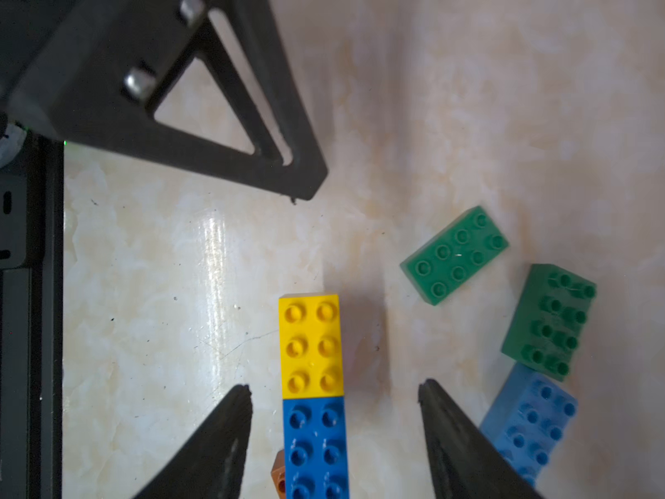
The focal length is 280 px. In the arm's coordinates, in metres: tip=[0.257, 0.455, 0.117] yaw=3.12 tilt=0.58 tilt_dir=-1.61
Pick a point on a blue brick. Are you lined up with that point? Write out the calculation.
Blue brick: at (316, 449)
Going straight down, the gripper lands at: (337, 361)
Offset right in the image ≈ -0.010 m
Offset up in the image ≈ -0.040 m
Image right, in the arm's axes = (cos(yaw), sin(yaw)) = (cos(3.12), sin(3.12)) = (-1.000, 0.022)
Image up, in the arm's axes = (-sin(yaw), cos(yaw)) = (-0.022, -1.000)
Move = offset right * image right + offset up * image up = -0.010 * (-1.000, 0.022) + (-0.040) * (-0.022, -1.000) = (0.011, 0.040) m
New position = tip + move = (0.257, 0.455) + (0.011, 0.040) = (0.268, 0.495) m
Distance to move = sqrt(0.011^2 + 0.040^2) = 0.041 m
Lined up (within 0.02 m)? 0.041 >= 0.02, so no
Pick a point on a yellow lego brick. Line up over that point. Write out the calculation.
Yellow lego brick: at (310, 337)
Going straight down, the gripper lands at: (337, 361)
Offset right in the image ≈ -0.014 m
Offset up in the image ≈ 0.011 m
Image right, in the arm's axes = (cos(yaw), sin(yaw)) = (cos(3.12), sin(3.12)) = (-1.000, 0.022)
Image up, in the arm's axes = (-sin(yaw), cos(yaw)) = (-0.022, -1.000)
Move = offset right * image right + offset up * image up = -0.014 * (-1.000, 0.022) + 0.011 * (-0.022, -1.000) = (0.014, -0.011) m
New position = tip + move = (0.257, 0.455) + (0.014, -0.011) = (0.271, 0.444) m
Distance to move = sqrt(0.014^2 + (-0.011)^2) = 0.018 m
Already lined up (within 0.02 m)? 0.018 < 0.02, so yes
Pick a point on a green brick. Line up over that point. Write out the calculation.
Green brick: at (471, 241)
Going straight down, the gripper lands at: (337, 361)
Offset right in the image ≈ 0.088 m
Offset up in the image ≈ 0.061 m
Image right, in the arm's axes = (cos(yaw), sin(yaw)) = (cos(3.12), sin(3.12)) = (-1.000, 0.022)
Image up, in the arm's axes = (-sin(yaw), cos(yaw)) = (-0.022, -1.000)
Move = offset right * image right + offset up * image up = 0.088 * (-1.000, 0.022) + 0.061 * (-0.022, -1.000) = (-0.089, -0.059) m
New position = tip + move = (0.257, 0.455) + (-0.089, -0.059) = (0.168, 0.396) m
Distance to move = sqrt((-0.089)^2 + (-0.059)^2) = 0.107 m
Already lined up (within 0.02 m)? 0.107 >= 0.02, so no
